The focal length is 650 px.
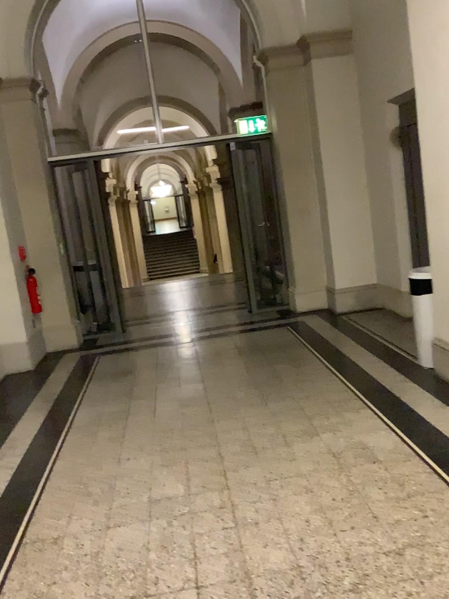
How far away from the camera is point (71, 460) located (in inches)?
155

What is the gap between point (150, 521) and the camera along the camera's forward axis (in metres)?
3.05

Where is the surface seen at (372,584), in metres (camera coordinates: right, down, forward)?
(0.54, 1.04, 2.36)

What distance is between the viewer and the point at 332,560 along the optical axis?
2547mm

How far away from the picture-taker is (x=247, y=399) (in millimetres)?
4655

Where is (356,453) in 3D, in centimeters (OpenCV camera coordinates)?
(71, 83, 348)

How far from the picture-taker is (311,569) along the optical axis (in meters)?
2.51

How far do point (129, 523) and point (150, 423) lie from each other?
138 cm

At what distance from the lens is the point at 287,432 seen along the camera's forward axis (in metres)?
3.93

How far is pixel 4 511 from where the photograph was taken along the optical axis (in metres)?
3.35

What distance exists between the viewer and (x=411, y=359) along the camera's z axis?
4.95 m

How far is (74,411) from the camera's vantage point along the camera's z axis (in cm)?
485

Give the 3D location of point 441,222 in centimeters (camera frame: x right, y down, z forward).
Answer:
(143, -50, 423)
